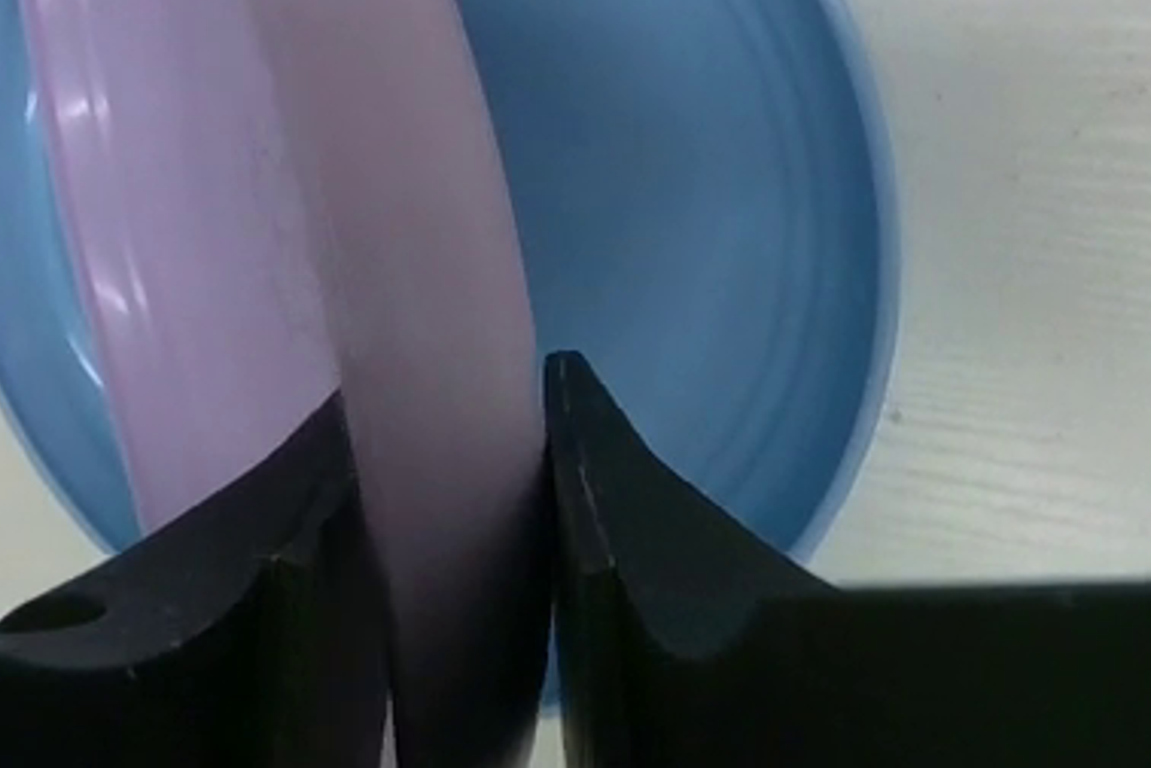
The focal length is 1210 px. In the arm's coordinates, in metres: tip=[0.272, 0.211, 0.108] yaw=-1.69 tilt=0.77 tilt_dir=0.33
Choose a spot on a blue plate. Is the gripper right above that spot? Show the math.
Blue plate: at (665, 38)
Where the gripper would land: (646, 257)
Error right in the image: about 0.005 m
Error up in the image: about 0.038 m
Image right, in the arm's axes = (cos(yaw), sin(yaw)) = (cos(-1.69), sin(-1.69)) = (-0.119, -0.993)
Image up, in the arm's axes = (-sin(yaw), cos(yaw)) = (0.993, -0.119)
Move = error right * image right + error up * image up = 0.005 * (-0.119, -0.993) + 0.038 * (0.993, -0.119) = (0.037, -0.009) m
New position = tip + move = (0.272, 0.211) + (0.037, -0.009) = (0.309, 0.202) m
Distance to move = sqrt(0.037^2 + (-0.009)^2) = 0.038 m
Lined up (within 0.02 m)? 0.038 >= 0.02, so no
